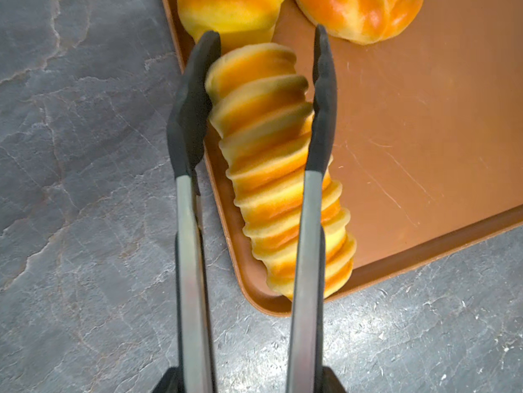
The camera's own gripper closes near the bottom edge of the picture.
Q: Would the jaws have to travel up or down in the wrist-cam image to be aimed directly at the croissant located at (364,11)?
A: up
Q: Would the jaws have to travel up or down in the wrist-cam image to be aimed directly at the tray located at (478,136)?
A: up
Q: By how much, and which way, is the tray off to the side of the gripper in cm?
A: 19.6 right
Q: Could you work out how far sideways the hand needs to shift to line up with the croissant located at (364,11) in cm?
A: 7.7 right
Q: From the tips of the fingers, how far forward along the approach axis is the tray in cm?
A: 17.8
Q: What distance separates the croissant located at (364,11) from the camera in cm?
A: 17.9
